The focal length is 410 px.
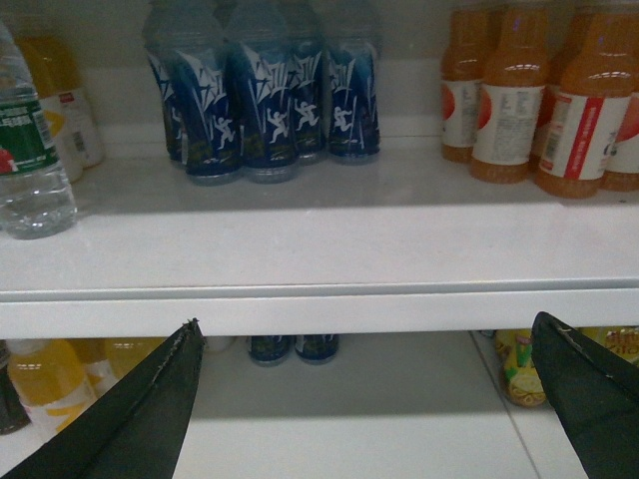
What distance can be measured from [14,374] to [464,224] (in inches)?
19.66

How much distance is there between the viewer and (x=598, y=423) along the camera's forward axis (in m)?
0.079

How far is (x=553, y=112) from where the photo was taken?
16.03 inches

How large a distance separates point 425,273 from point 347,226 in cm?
9.9

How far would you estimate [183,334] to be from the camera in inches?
3.52

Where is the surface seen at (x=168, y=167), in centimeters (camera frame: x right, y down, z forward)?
(-21.4, -11.1, 53.1)

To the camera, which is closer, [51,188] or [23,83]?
[23,83]

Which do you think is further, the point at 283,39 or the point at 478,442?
the point at 478,442

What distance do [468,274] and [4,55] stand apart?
39.7 cm

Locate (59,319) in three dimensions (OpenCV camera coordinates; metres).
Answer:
(-0.196, 0.051, 0.289)

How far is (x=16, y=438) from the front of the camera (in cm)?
51.7

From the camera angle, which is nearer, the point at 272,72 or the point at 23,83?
the point at 23,83

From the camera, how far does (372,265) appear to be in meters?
0.314

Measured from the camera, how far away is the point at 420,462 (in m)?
0.485

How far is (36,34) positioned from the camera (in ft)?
1.520

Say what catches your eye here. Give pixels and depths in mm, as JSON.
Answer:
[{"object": "blue bottles", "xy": [265, 95], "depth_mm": 418}]

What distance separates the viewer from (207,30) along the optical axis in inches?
15.83

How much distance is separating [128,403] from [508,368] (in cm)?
55.9
